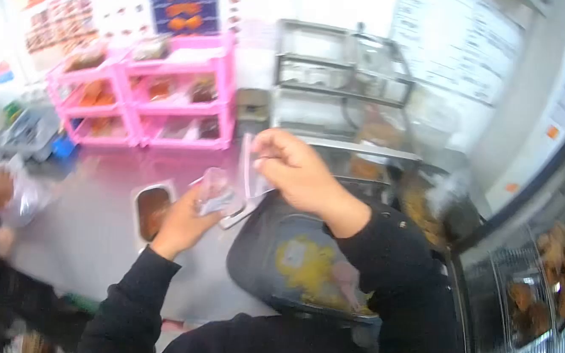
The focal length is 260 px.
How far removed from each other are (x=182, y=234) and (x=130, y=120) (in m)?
0.554

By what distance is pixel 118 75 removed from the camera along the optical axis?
587 millimetres

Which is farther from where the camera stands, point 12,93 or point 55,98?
point 12,93

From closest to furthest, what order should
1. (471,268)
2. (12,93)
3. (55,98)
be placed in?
(471,268) → (55,98) → (12,93)

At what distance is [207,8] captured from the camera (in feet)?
2.081

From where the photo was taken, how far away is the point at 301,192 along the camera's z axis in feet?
0.867

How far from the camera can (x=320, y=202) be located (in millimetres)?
270

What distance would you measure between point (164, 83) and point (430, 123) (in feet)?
2.748

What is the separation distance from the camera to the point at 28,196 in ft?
1.511

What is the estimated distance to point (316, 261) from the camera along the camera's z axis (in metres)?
0.536

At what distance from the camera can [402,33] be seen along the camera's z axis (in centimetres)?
67.6

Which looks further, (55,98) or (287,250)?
(55,98)

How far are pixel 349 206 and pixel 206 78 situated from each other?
2.169 feet

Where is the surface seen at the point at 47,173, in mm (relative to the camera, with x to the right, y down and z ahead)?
(-928, -25, 731)

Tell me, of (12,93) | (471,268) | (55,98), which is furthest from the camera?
(12,93)

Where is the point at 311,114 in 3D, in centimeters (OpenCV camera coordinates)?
(10.4, -21.3, 88.4)

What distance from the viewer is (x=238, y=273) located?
1.823ft

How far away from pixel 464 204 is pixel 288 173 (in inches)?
29.48

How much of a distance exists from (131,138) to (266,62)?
1.630 ft

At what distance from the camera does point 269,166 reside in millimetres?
264

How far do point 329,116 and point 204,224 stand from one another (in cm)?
65.7

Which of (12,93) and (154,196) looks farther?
(12,93)

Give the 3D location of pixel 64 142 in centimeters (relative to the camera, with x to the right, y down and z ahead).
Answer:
(-80.9, -14.0, 72.3)
